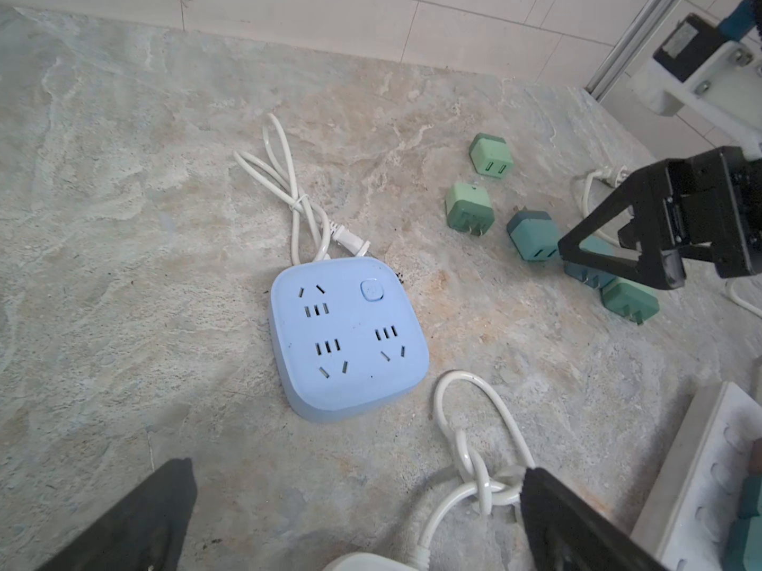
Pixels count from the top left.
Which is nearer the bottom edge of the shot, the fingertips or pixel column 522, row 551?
pixel column 522, row 551
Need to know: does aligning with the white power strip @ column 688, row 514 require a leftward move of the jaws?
no
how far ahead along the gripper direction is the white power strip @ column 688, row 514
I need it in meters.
0.074
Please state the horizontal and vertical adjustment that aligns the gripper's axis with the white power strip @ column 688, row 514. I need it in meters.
0.212 right; 0.141 down
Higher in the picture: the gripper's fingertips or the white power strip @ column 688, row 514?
the gripper's fingertips
